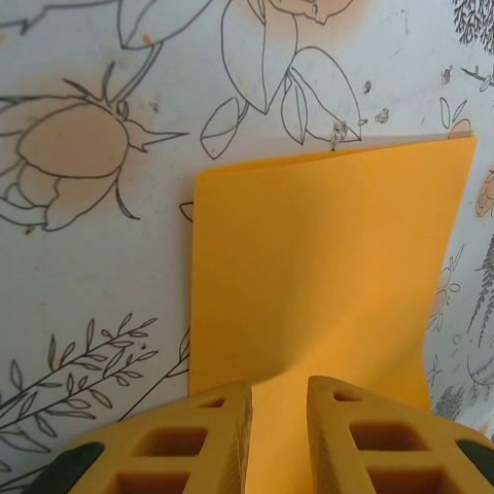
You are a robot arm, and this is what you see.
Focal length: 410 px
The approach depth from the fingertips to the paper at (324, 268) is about 13mm.
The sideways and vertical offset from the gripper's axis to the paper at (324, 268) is 11mm right and 27mm up.
